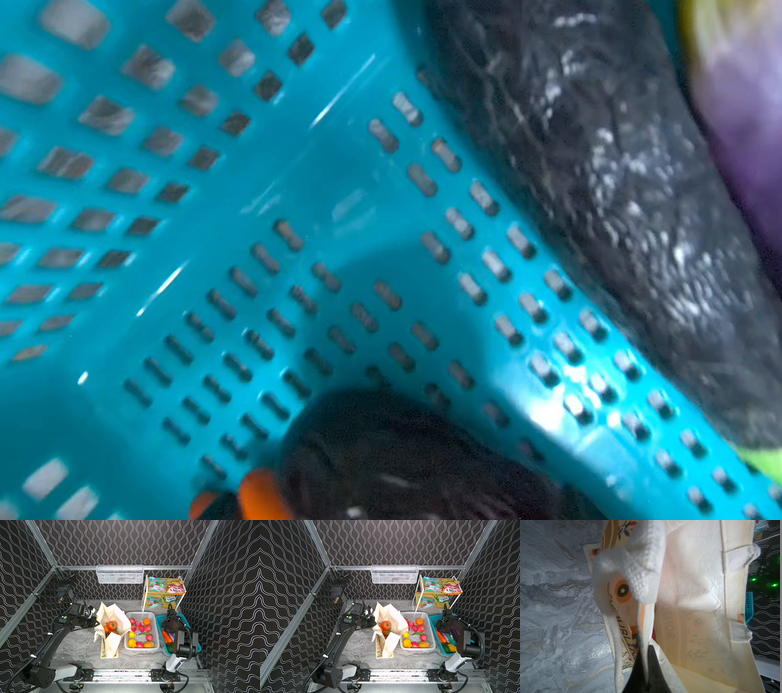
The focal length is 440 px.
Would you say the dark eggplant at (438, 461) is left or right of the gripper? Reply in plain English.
I'm going with right.
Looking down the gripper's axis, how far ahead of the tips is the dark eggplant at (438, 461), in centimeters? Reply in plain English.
Roughly 1.4 centimeters.
